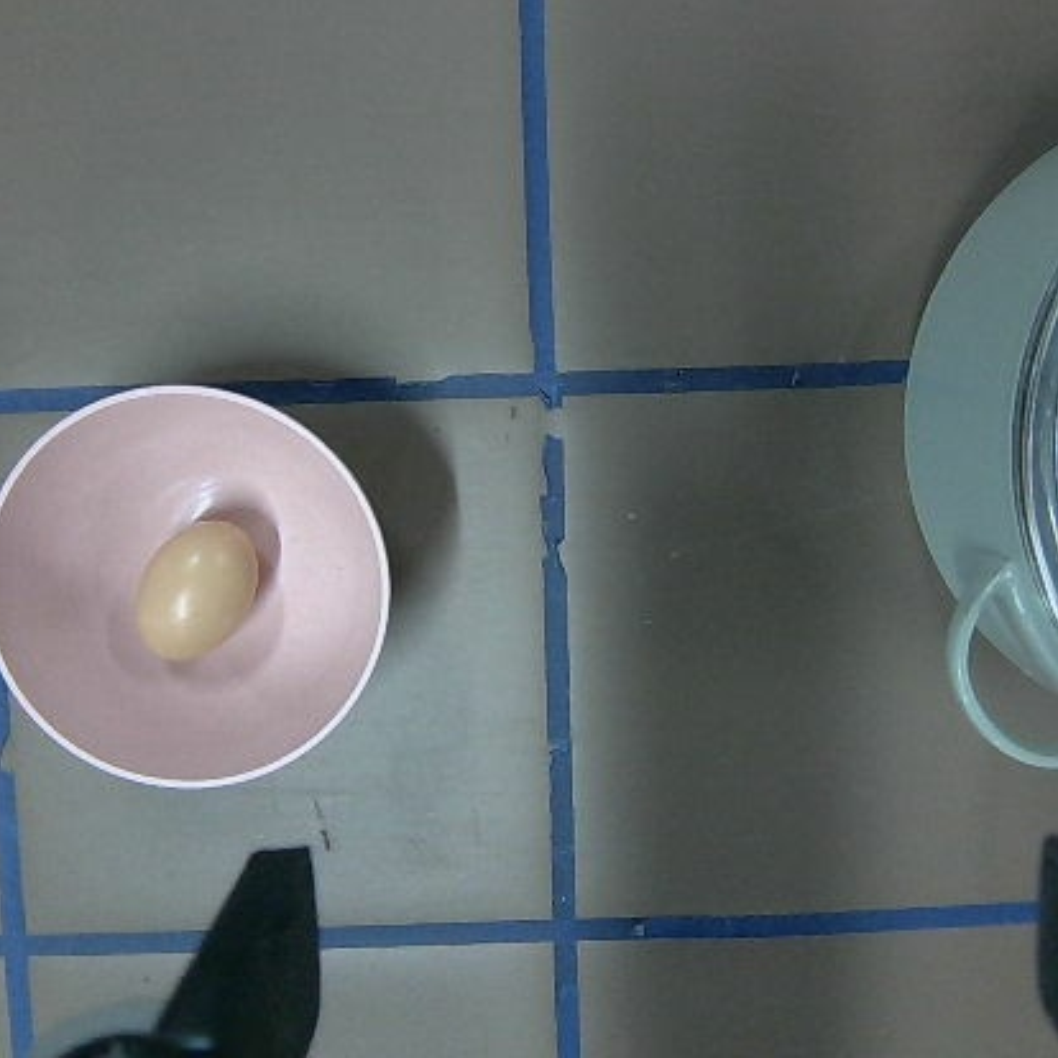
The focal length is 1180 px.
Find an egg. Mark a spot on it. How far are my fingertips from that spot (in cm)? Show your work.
Where the fingertips would meet: pixel (668, 873), depth ≈ 16.0 cm
Egg: pixel (195, 594), depth ≈ 46.5 cm
Forward = object depth - fingertip depth = 46.5 - 16.0 = 30.5 cm
Right of the fingertips ≈ -16.3 cm
Down from the fingertips ≈ 0.1 cm
Distance = √(forward² + right² + down²) = √(30.5² + (-16.3)² + 0.1²) = 34.6 cm
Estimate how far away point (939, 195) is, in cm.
48.5
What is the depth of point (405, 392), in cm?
49.1
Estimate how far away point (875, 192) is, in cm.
48.4
